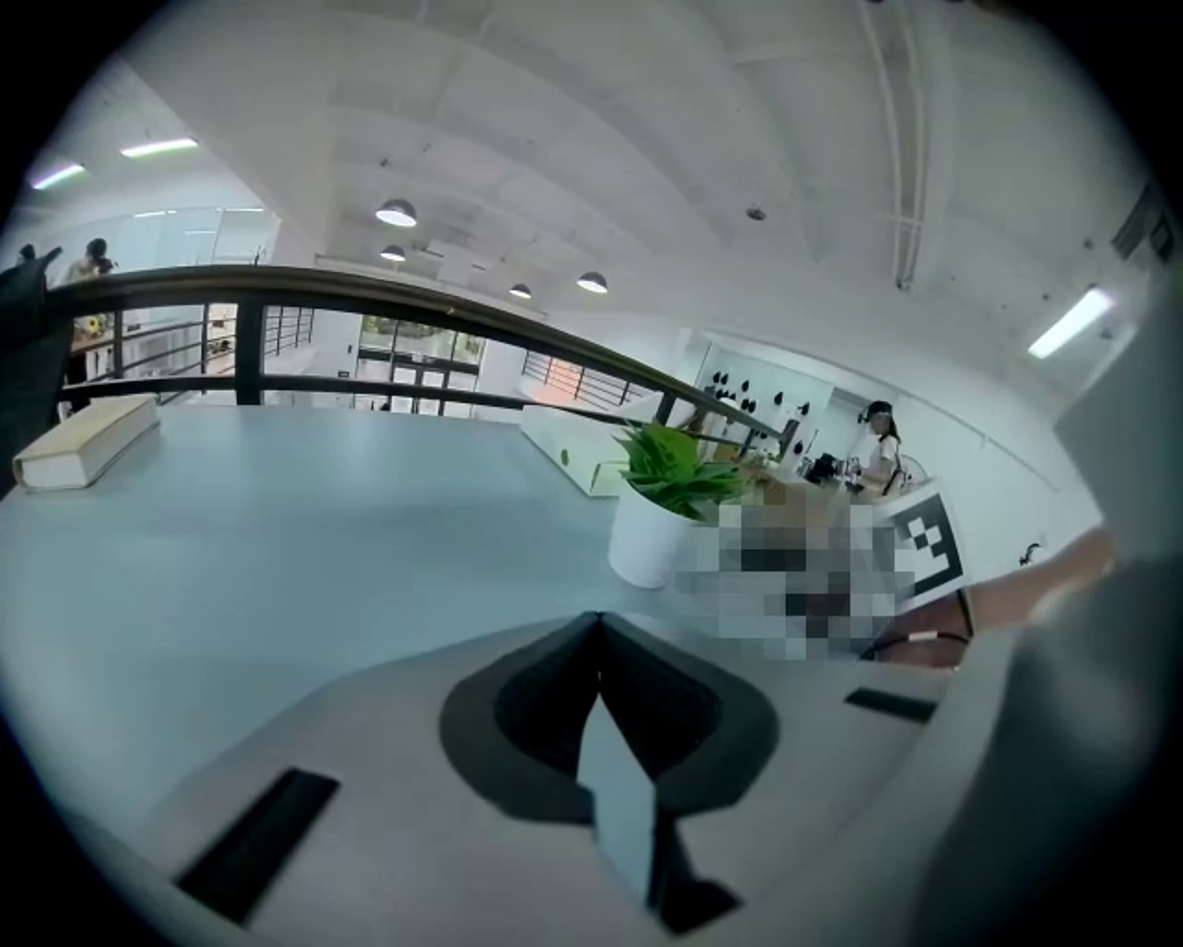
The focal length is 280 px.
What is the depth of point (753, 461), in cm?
178.7
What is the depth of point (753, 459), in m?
1.81
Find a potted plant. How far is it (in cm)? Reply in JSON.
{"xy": [668, 489], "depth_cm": 25.7}
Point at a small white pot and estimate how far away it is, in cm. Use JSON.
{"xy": [647, 533], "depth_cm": 24.8}
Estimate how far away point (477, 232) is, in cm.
431.7
